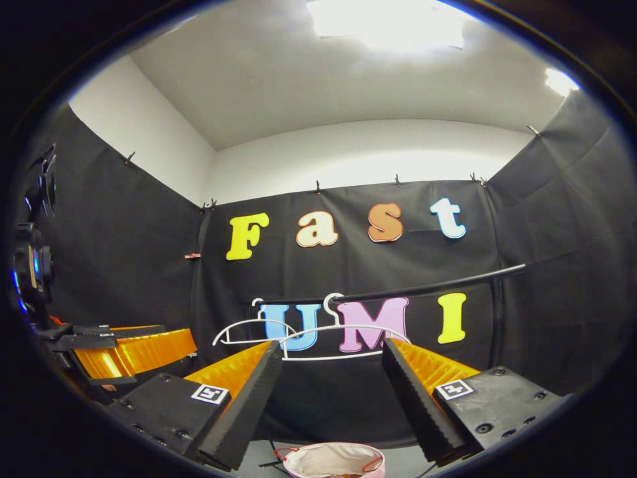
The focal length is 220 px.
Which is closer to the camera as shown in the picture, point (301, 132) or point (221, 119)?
point (221, 119)

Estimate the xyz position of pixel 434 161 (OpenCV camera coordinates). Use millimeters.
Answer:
(1105, -853, 1690)

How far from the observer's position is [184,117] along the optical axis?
166.1cm

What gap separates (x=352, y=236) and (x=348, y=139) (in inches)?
57.96

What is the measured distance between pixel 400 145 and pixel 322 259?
1627mm

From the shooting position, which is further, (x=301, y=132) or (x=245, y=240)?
(x=301, y=132)

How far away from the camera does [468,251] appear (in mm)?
958

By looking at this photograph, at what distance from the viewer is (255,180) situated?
76.85 inches

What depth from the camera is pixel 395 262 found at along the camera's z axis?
3.331ft

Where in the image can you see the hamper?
(333, 460)

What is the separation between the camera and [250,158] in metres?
2.108

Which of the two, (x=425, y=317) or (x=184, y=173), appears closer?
(x=425, y=317)

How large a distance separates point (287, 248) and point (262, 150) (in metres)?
1.615

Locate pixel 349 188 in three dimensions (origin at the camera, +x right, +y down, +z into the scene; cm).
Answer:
(18.7, -35.3, 125.3)

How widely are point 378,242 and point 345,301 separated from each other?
66.7 centimetres

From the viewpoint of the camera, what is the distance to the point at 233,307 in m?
1.049

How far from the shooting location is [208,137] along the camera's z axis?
2031mm

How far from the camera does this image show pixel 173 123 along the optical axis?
60.13 inches
